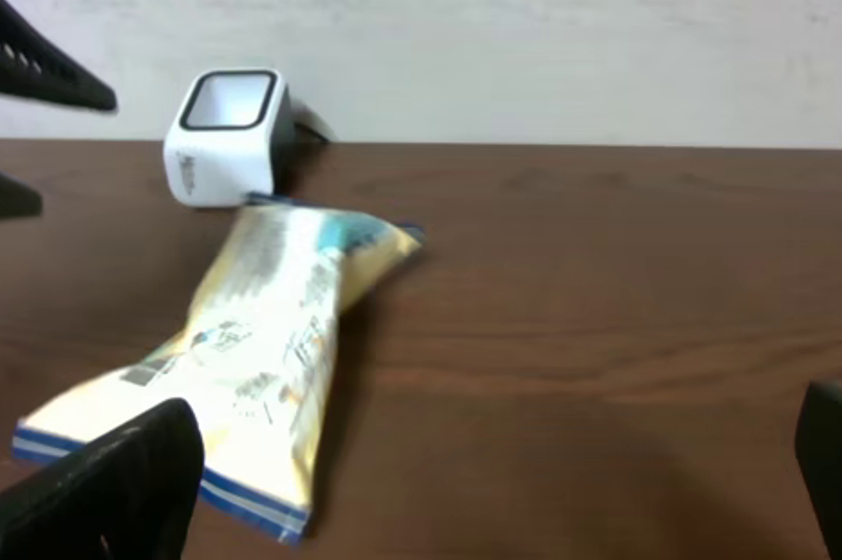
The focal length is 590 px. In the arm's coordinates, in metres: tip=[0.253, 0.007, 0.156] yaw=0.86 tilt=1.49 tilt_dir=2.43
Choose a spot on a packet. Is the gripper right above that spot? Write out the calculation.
Packet: pixel (257, 360)
Where the gripper would land: below the image
Error right in the image ≈ -0.112 m
Error up in the image ≈ 0.150 m
Image right, in the arm's axes = (cos(yaw), sin(yaw)) = (cos(0.86), sin(0.86)) = (0.652, 0.758)
Image up, in the arm's axes = (-sin(yaw), cos(yaw)) = (-0.758, 0.652)
Move = error right × image right + error up × image up = -0.112 × (0.652, 0.758) + 0.150 × (-0.758, 0.652) = (-0.187, 0.013) m
New position = tip + move = (0.253, 0.007) + (-0.187, 0.013) = (0.066, 0.020) m
Distance to move = √((-0.187)² + 0.013²) = 0.187 m
Lined up (within 0.02 m)? 0.187 ≥ 0.02, so no
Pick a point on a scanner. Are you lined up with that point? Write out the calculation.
Scanner: pixel (224, 138)
Where the gripper would land: below the image
Error right in the image ≈ -0.214 m
Error up in the image ≈ 0.382 m
Image right, in the arm's axes = (cos(yaw), sin(yaw)) = (cos(0.86), sin(0.86)) = (0.652, 0.758)
Image up, in the arm's axes = (-sin(yaw), cos(yaw)) = (-0.758, 0.652)
Move = error right × image right + error up × image up = -0.214 × (0.652, 0.758) + 0.382 × (-0.758, 0.652) = (-0.429, 0.087) m
New position = tip + move = (0.253, 0.007) + (-0.429, 0.087) = (-0.176, 0.094) m
Distance to move = √((-0.429)² + 0.087²) = 0.438 m
Lined up (within 0.02 m)? 0.438 ≥ 0.02, so no
